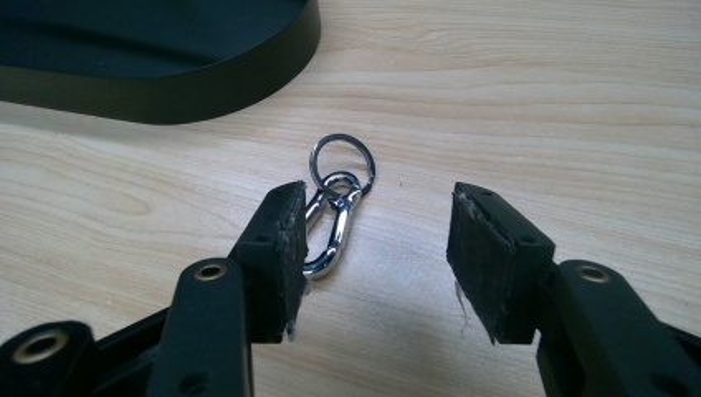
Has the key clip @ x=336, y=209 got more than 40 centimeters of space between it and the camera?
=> Nope.
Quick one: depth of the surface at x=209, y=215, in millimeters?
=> 155
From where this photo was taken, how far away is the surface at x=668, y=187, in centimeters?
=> 14.8
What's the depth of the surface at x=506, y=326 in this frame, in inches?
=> 2.9
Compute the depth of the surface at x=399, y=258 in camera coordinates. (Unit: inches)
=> 5.4
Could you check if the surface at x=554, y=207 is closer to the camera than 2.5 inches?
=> Nope.
